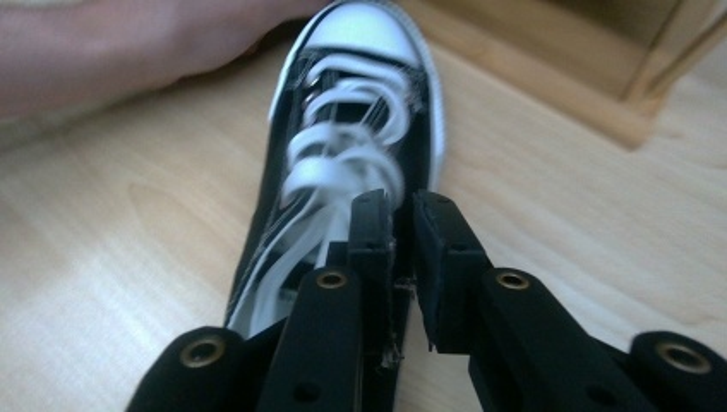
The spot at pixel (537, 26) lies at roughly 25 cm from the camera.
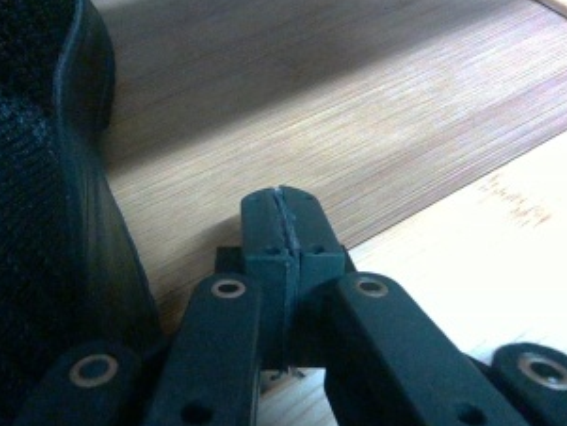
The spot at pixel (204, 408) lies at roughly 5 cm from the camera.
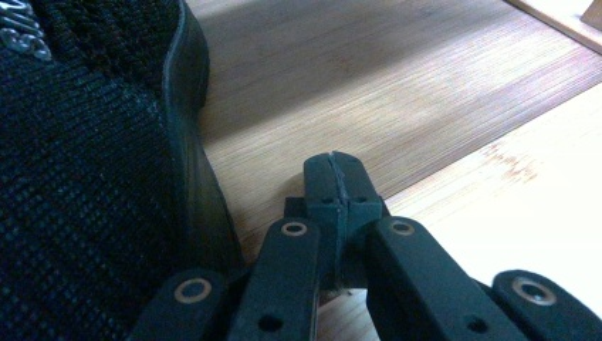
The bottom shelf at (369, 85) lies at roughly 15 cm from the camera.
